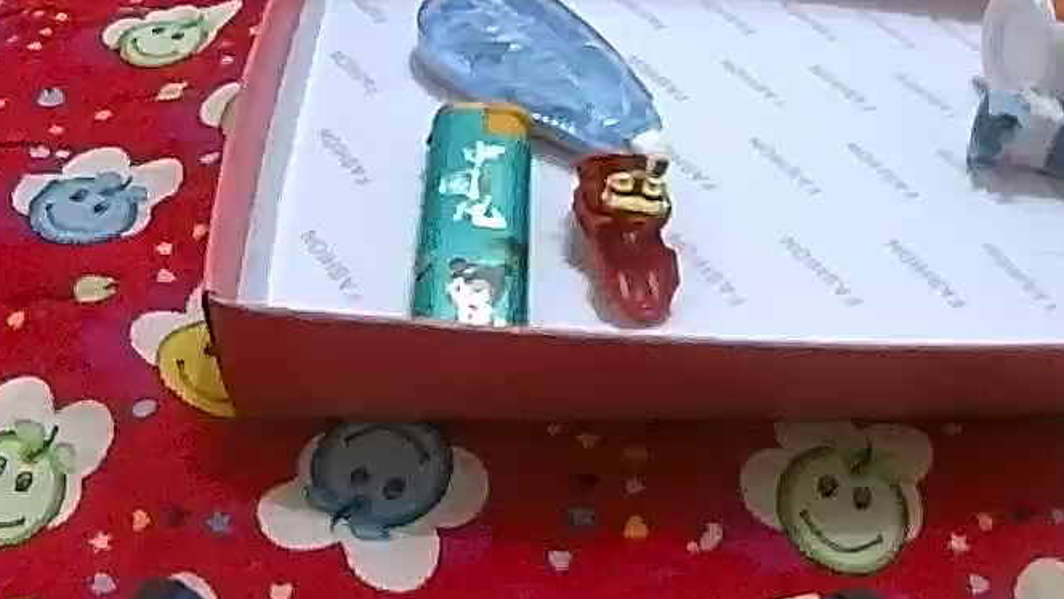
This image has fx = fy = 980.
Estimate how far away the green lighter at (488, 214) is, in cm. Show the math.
True size ≈ 2.3 cm
Opposite edges: (420, 213), (528, 216)
Apparent size = sqrt((528 - 420)^2 + (216 - 213)^2) = 108 px
Depth = focal length * true size / apparent size = 980 * 2.3 / 108 = 20.9 cm
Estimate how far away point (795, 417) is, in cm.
18.3
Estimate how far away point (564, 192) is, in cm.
22.4
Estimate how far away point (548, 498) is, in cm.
17.7
